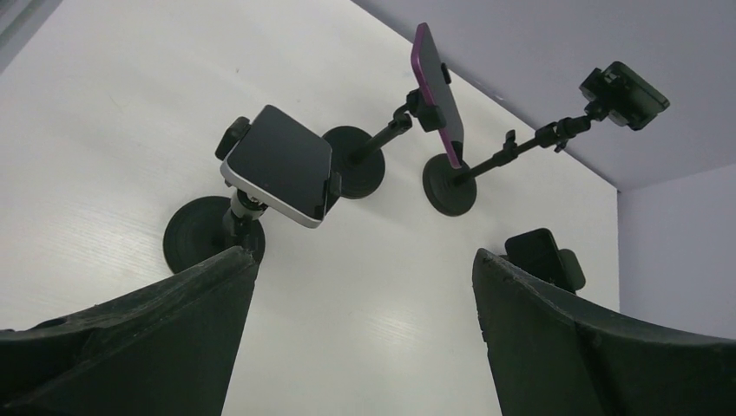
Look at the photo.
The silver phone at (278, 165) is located 14 cm from the end effector's fingertips.
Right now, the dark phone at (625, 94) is 41 cm from the gripper tips.
